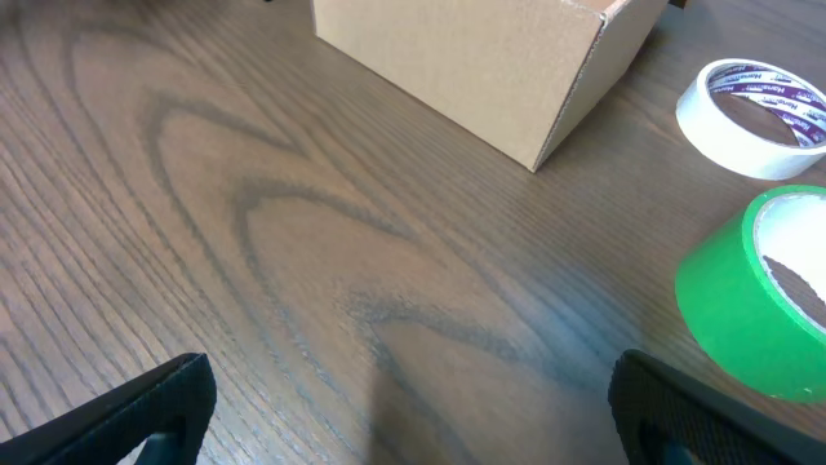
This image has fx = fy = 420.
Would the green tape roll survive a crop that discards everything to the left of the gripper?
yes
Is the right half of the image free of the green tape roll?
no
